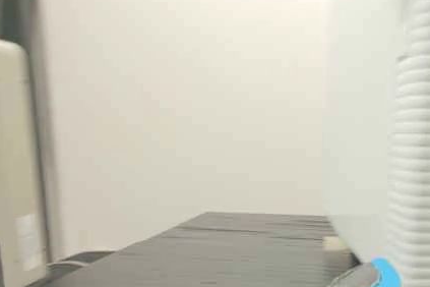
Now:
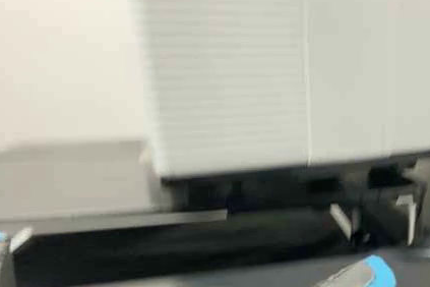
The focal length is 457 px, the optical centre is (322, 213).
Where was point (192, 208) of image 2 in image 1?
out of view
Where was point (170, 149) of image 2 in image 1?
[420, 284]
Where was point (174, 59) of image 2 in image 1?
out of view
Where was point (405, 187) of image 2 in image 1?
out of view
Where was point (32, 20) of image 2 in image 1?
[230, 98]
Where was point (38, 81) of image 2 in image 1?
[227, 153]
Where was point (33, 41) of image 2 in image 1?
[228, 117]
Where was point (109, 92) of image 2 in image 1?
[287, 167]
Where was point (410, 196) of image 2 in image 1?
out of view
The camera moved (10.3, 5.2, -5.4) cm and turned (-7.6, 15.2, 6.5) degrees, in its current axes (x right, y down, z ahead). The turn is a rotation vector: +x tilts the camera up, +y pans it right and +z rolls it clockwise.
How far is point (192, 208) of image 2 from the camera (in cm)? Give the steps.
Match in image 1: out of view, so can't triangulate
Depth by eye ≈ 43.0 cm
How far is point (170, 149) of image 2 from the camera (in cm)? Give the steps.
Match in image 1: (420, 284)
Lens distortion: small
Corrected for the turn = (420, 284) rotated by (7.6, -15.2, -6.5) degrees = (301, 217)
Disparity in x = 301 - 170 = 131 px
Pixels from centre = 301 - 322 = -21 px
Depth = (focal length * move right - pixels from centre * move ahead) / disparity = (457 * 10.3 - (-21) * (-5.4)) / 131 = (4707.1 - 113.4) / 131 = 4593.7 / 131 = 35.1 cm
